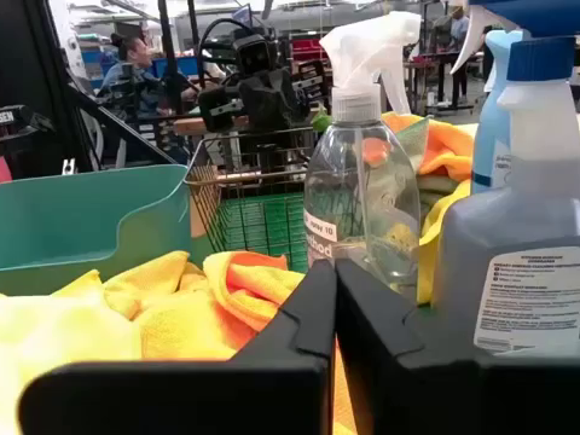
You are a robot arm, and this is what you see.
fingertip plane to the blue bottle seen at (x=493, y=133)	229 mm
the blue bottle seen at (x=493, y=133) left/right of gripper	right
